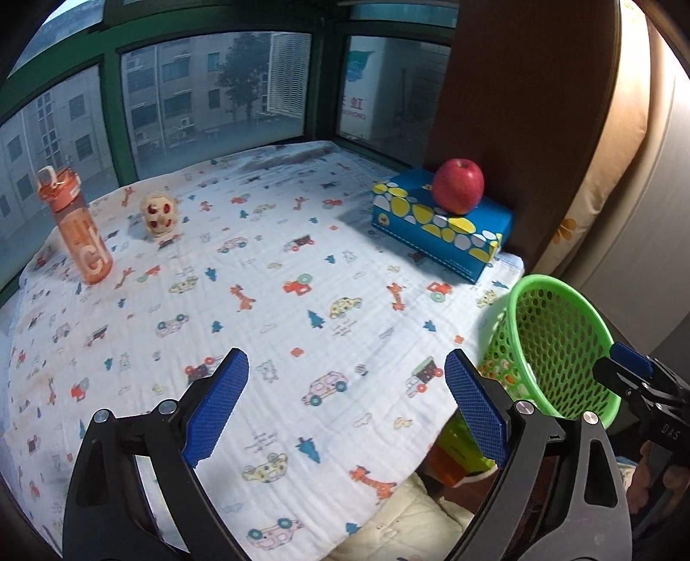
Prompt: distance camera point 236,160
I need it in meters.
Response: 0.641

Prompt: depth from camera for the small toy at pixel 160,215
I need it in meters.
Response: 0.387

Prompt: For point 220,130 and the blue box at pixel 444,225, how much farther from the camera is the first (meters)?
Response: 0.219

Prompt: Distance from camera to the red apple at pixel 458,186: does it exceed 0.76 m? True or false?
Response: False.

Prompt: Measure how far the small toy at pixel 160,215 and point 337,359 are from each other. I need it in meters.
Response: 0.400

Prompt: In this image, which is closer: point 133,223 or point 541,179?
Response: point 541,179

